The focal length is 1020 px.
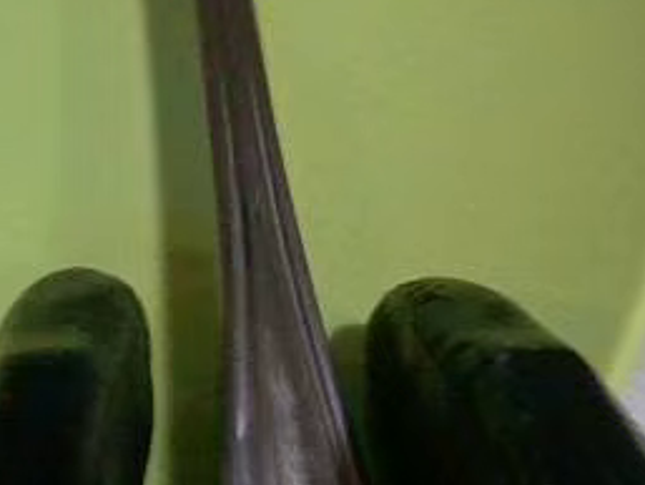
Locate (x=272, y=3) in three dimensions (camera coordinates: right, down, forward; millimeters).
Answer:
(-6, -26, 112)

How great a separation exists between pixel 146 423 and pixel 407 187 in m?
0.036

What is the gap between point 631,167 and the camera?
0.110 metres

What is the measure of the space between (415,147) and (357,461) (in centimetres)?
3.4

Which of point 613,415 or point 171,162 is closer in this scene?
point 613,415

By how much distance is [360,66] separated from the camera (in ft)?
0.360

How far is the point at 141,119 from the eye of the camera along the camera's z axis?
11.4 centimetres

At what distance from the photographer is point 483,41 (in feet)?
0.369

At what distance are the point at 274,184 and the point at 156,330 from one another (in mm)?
19

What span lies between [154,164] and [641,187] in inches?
1.99

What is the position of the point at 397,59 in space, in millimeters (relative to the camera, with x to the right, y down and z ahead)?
(8, -19, 111)

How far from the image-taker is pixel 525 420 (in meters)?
0.074

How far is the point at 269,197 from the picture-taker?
103 mm

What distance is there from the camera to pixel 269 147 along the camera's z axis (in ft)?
0.346

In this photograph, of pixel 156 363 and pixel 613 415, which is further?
pixel 156 363

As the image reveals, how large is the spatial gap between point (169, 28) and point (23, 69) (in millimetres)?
18

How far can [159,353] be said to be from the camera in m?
0.103

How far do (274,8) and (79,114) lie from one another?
0.025m

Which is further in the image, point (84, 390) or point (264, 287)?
point (264, 287)

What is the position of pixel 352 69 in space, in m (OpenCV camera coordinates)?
(0.003, -0.018, 0.110)

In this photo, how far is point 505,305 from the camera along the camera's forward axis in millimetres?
97
